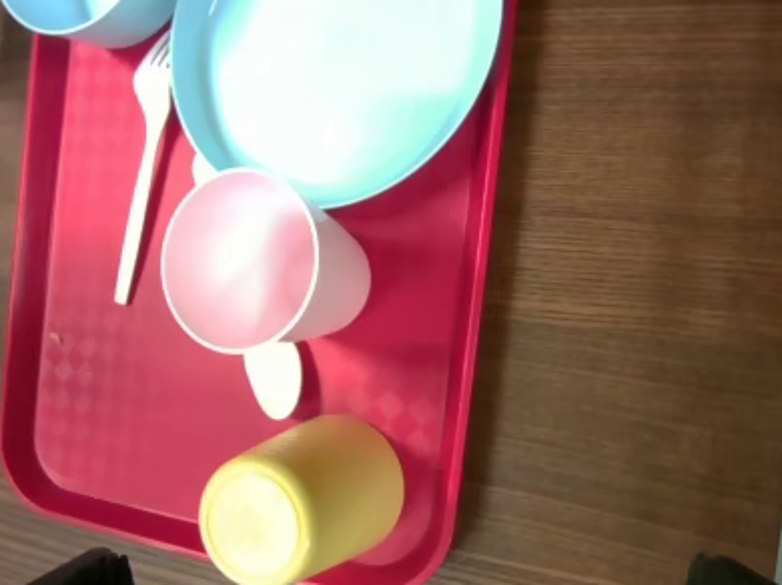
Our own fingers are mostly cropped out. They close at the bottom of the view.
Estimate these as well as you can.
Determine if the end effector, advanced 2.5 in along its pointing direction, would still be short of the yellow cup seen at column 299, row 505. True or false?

True.

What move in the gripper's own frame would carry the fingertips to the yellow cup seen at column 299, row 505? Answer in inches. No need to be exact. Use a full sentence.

It's 2 in to the left, 4 in down and 5 in forward.

